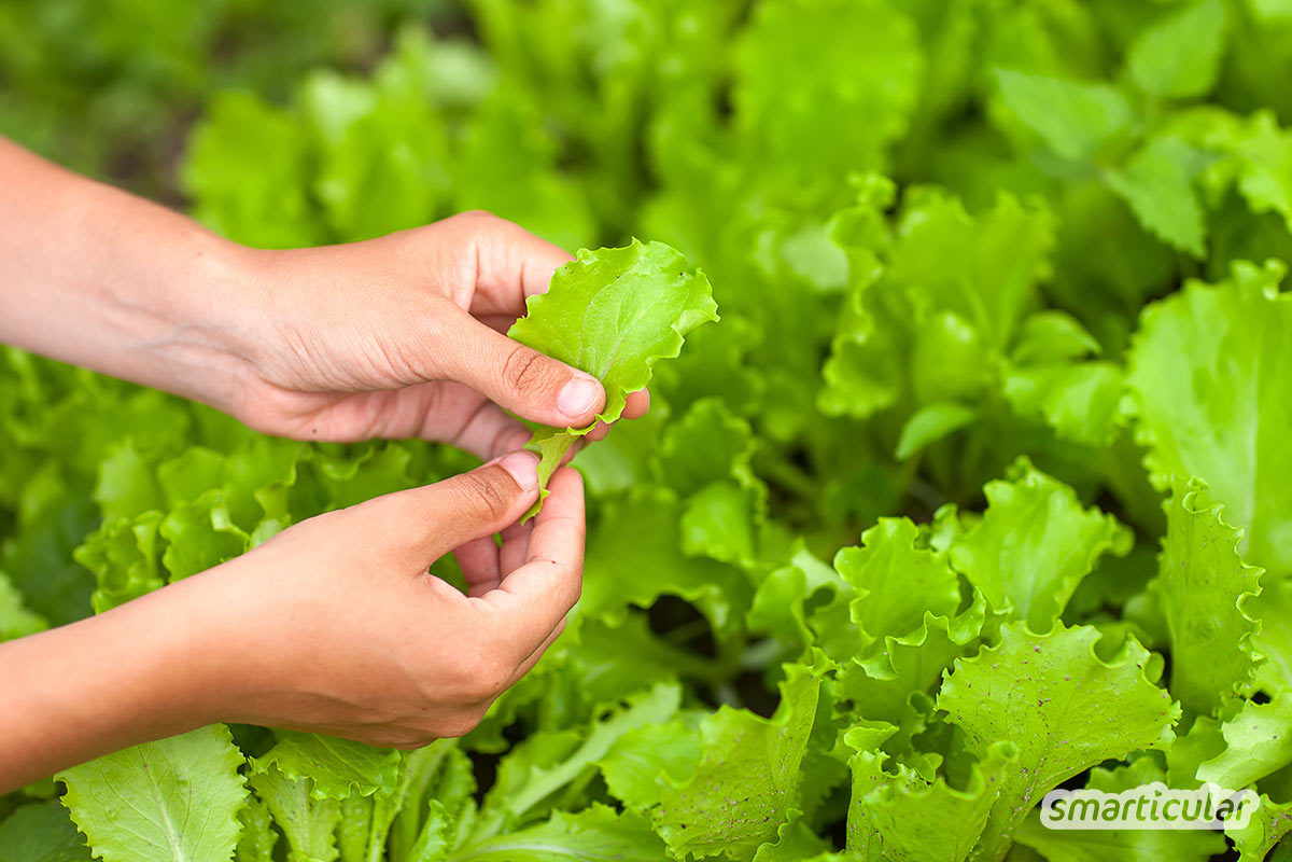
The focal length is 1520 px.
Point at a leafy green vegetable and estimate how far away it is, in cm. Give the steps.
Location: (614, 325)
Endpoints: (531, 445), (676, 251)
Span in pixels = √((676 − 531)² + (445 − 251)²) = 242 px
Actual span ≈ 7.3 cm
Distance from the camera = focal length × actual span / span in pixels = 1520 × 7.3 / 242 = 45.9 cm
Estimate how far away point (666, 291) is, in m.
0.457
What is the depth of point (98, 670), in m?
0.414
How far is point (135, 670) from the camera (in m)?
0.414
